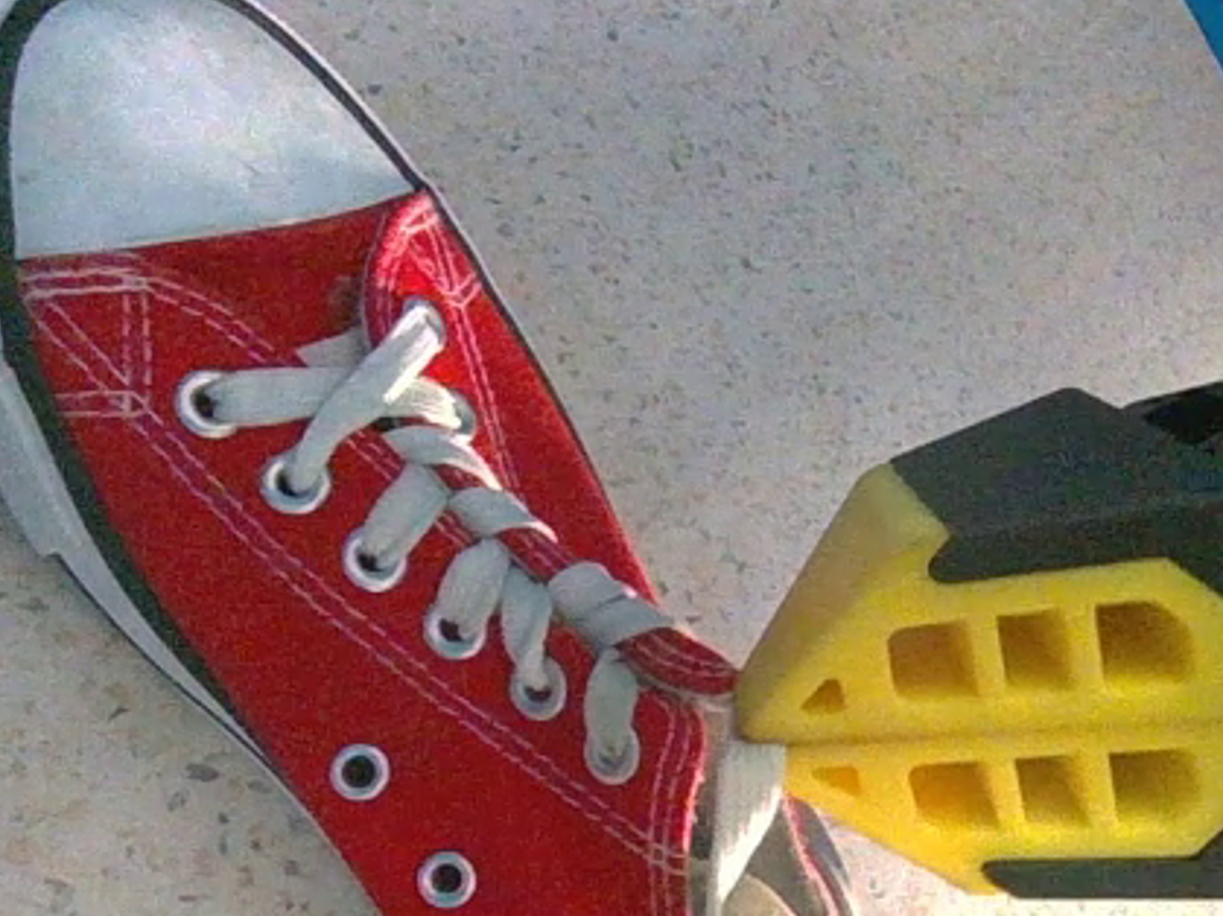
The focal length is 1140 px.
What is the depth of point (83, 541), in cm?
16.0
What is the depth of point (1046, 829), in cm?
13.9
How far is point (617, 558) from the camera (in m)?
0.210
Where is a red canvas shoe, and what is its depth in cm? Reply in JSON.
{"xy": [255, 395], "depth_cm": 16.4}
